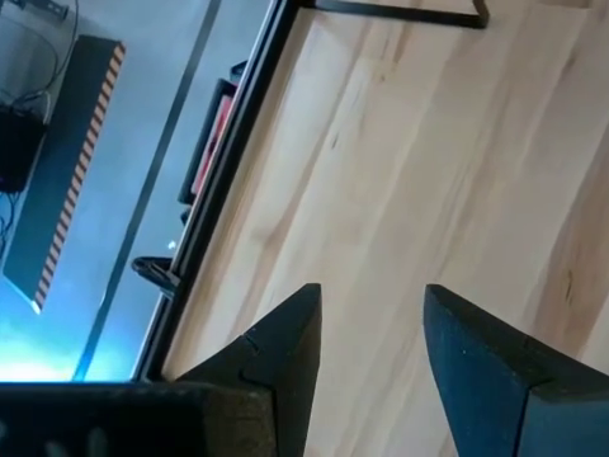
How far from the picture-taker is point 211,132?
1.096 meters

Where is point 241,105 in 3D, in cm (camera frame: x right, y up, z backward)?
(-6.6, 13.1, -44.6)

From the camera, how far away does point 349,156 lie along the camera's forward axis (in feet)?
1.268

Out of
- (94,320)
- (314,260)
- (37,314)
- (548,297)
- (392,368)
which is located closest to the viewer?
(548,297)

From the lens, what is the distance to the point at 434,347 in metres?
0.093

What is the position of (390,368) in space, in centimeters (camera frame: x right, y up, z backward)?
(7.2, -11.8, -33.8)

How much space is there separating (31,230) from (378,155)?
2.657 m

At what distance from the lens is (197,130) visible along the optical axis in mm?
1795

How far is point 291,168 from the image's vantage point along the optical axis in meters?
0.423

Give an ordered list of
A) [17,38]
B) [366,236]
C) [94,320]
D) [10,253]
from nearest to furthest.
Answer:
1. [366,236]
2. [94,320]
3. [10,253]
4. [17,38]

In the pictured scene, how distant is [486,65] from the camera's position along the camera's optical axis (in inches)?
12.82

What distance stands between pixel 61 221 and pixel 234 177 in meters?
2.211

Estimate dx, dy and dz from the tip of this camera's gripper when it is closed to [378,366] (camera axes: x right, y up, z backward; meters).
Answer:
(0.044, -0.097, -0.236)

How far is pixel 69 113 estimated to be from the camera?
2.402 m

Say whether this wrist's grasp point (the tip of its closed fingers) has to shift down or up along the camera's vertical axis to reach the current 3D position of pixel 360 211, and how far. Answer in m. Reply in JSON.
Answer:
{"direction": "up", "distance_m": 0.036}

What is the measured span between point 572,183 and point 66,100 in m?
2.731

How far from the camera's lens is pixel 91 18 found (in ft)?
7.930

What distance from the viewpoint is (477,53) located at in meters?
0.331

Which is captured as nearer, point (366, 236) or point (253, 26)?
point (366, 236)

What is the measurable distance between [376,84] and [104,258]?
1.978 meters

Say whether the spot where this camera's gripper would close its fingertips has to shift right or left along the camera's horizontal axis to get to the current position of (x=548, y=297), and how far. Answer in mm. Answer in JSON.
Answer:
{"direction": "right", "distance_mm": 156}

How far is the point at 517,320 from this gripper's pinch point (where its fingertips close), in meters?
0.232

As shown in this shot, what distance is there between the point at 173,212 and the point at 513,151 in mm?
1666

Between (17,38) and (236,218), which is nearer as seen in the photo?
(236,218)

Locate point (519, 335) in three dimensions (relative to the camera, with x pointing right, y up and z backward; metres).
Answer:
(0.040, -0.020, -0.073)

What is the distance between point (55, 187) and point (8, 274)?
0.640 metres

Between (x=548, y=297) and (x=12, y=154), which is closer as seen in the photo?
(x=548, y=297)
